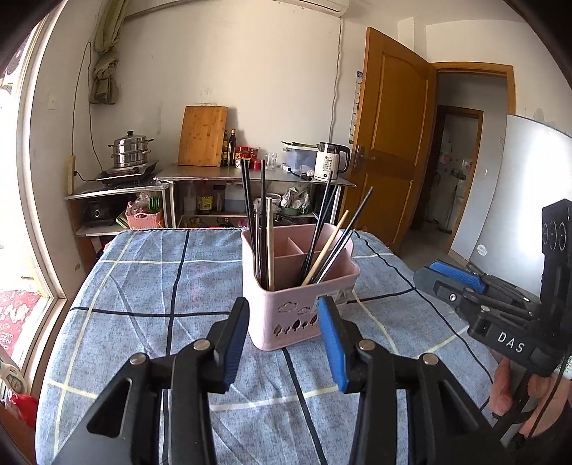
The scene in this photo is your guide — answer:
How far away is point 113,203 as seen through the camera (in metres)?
1.044

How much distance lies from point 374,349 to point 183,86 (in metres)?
1.702

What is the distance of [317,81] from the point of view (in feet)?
4.324

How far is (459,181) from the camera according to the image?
2.811 meters

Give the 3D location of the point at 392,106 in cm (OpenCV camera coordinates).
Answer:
(78.7, -99.8, 119.0)

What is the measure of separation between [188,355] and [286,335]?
0.237m

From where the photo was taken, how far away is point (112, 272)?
0.354 meters

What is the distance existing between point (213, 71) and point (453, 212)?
13.316 ft

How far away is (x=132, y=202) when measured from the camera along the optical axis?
1.056 meters

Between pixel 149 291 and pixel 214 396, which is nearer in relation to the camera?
pixel 214 396

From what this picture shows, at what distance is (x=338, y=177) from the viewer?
134.2 centimetres

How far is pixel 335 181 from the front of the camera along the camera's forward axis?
127.9 centimetres

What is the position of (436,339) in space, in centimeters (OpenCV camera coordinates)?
(27.7, 16.8, 29.8)

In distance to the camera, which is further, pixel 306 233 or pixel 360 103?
pixel 360 103

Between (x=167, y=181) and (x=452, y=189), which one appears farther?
(x=452, y=189)

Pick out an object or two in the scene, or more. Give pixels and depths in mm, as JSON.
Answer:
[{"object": "pink plastic utensil basket", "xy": [300, 297], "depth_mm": 252}, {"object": "wooden door", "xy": [389, 142], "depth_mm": 1333}, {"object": "table", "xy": [142, 286], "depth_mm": 342}, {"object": "kettle", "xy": [330, 161], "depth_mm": 1208}]

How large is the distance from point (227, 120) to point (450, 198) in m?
3.706

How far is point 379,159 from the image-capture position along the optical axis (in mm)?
1383
